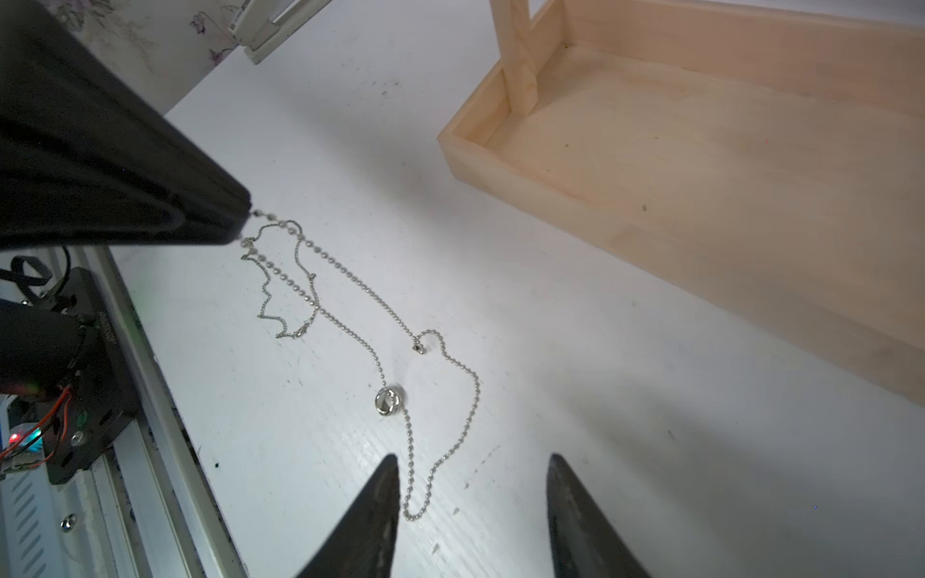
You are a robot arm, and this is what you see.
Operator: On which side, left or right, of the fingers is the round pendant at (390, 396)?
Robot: That's left.
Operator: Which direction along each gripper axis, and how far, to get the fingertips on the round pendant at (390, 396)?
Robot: Move the gripper 4.7cm to the left, 5.7cm down and 8.7cm forward.
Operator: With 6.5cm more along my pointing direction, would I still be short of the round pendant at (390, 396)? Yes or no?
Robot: Yes.
